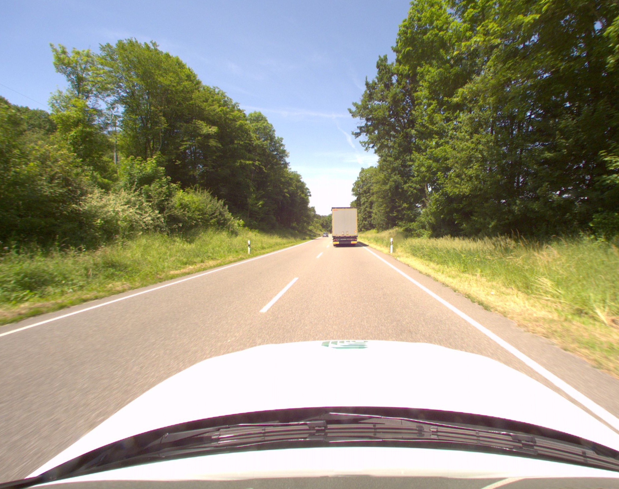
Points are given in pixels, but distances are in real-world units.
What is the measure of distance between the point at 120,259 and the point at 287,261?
723 cm

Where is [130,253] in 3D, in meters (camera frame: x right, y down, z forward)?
(-7.63, 0.34, 13.51)

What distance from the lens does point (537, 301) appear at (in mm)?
5816

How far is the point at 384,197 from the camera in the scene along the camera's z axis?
5204 centimetres

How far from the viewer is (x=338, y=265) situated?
42.8 feet

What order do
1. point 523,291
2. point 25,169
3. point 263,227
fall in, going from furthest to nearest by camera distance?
1. point 263,227
2. point 25,169
3. point 523,291

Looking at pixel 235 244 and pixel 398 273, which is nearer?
pixel 398 273

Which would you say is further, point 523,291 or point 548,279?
point 523,291

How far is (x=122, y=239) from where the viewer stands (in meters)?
16.1

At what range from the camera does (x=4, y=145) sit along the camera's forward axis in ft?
39.0

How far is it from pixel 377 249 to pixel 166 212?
15.8m

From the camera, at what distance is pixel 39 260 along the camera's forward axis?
31.8 ft

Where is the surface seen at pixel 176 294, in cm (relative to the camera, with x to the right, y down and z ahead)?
(-330, 125, 782)

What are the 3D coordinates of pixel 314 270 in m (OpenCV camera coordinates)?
(0.27, 1.01, 11.67)

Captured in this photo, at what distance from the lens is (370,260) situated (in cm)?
1488

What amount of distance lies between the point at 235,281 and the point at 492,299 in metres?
7.16

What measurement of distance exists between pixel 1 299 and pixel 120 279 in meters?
3.51

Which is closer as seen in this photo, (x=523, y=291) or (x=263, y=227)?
(x=523, y=291)

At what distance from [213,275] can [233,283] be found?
8.08ft

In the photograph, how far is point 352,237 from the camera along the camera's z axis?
27545mm

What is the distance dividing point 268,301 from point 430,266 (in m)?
7.71

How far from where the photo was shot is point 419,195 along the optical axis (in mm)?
30300

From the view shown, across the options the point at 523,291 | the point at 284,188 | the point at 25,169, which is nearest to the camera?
the point at 523,291
